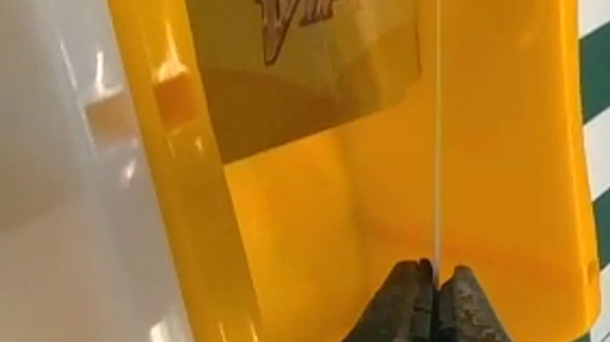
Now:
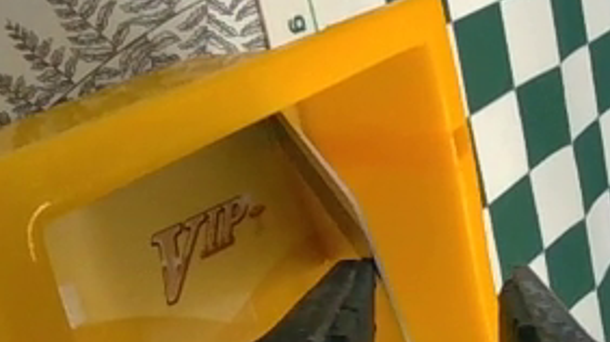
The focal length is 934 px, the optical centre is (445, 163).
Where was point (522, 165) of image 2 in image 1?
[609, 10]
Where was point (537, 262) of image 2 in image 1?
out of view
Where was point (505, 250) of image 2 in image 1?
[585, 89]
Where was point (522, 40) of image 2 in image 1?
out of view
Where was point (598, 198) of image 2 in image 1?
out of view
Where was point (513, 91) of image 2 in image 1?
out of view
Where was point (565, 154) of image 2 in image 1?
out of view
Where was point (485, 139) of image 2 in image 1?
out of view
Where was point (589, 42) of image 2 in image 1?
out of view
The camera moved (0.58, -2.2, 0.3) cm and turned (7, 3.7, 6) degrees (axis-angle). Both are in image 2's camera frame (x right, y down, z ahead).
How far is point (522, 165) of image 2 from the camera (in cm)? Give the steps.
In image 1: (609, 10)
Lens distortion: small
With the camera's turn undone = (609, 10) rotated by (-7, -3.7, -6) degrees = (535, 113)
Parallax in y = 113 - 165 = -52 px
Pixels from centre = 113 - 163 = -50 px
Depth = (focal length * move down - pixels from centre * move ahead) / parallax = (934 * (-2.2) - (-50) * 0.3) / (-52) = (-2054.8 - (-15)) / (-52) = -2039.8 / (-52) = 39.2 cm
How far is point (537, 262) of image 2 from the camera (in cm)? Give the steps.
In image 1: out of view, so can't triangulate
Depth ≈ 40.3 cm
